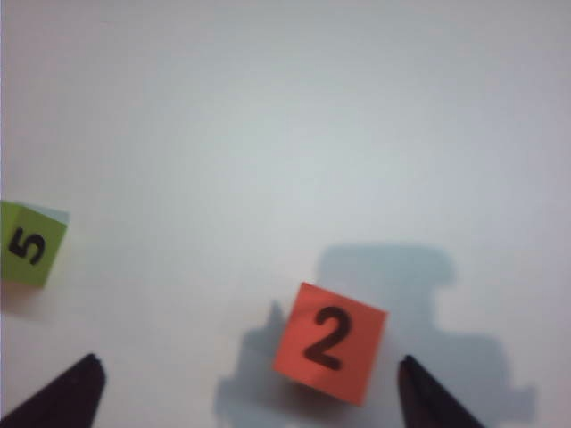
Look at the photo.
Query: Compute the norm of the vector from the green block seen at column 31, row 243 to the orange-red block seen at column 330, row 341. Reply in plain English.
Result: I get 8.8 inches.
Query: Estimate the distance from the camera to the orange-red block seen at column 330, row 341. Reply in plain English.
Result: 8.6 inches.
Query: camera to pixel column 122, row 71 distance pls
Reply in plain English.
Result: The camera is 14.3 inches from pixel column 122, row 71.
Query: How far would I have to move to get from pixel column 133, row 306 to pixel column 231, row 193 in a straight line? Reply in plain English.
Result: Approximately 4.2 inches.
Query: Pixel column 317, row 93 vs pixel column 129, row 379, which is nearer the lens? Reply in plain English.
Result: Closer: pixel column 129, row 379
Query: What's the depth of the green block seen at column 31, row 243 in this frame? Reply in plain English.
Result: Estimated at 11.5 inches.
